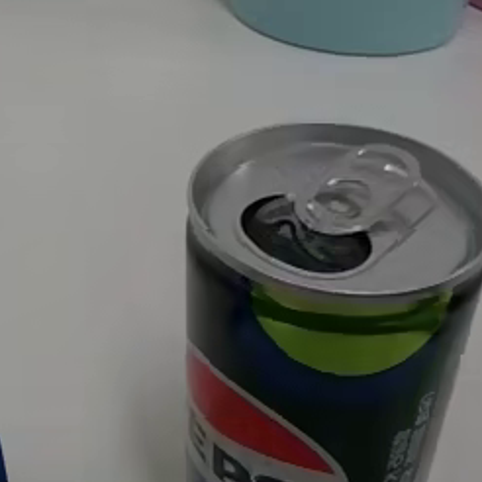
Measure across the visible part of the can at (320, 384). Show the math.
Physical span ≈ 4.8 cm
Edges: (189, 384), (453, 384)
Apparent span = 453 − 189 = 264 px
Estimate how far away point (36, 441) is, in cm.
20.5
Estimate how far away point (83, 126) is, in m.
0.354
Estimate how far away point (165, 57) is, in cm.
42.6
